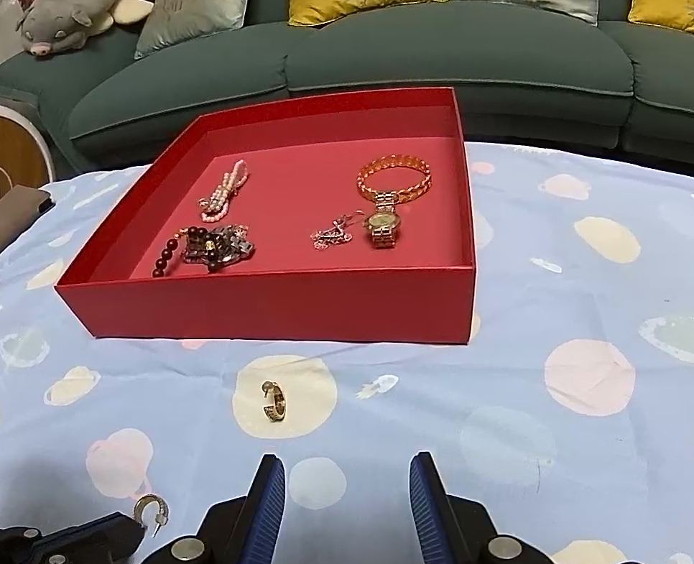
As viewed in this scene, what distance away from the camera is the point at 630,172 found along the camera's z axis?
0.309 meters

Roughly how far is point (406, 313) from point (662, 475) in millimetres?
141

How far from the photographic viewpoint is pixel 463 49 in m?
0.756

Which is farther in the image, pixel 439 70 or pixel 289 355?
pixel 439 70

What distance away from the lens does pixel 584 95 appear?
2.342ft

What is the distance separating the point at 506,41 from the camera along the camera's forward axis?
2.431 ft

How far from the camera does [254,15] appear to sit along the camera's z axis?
3.921 ft

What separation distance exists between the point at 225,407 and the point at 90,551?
98mm

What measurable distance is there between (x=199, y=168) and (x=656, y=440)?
41.5 cm

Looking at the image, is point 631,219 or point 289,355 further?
point 631,219

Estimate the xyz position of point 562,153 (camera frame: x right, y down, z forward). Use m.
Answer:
(0.182, -0.116, 0.337)

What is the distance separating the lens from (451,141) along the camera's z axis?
372mm

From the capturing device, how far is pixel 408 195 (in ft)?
1.010

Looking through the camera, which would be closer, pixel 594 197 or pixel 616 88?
pixel 594 197

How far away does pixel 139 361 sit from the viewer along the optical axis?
9.49 inches

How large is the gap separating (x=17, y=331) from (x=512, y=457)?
1.201 feet

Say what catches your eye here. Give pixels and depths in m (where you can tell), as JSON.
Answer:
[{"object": "tray", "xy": [274, 307], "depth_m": 0.214}, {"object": "gold bracelet", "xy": [394, 178]}, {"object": "green sofa", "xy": [453, 63], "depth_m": 0.760}, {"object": "blue planet-print cloth", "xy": [669, 422], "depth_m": 0.158}, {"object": "gold watch", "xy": [383, 227], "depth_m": 0.269}]

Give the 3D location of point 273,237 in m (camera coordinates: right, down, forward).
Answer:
(-0.051, -0.032, 0.306)
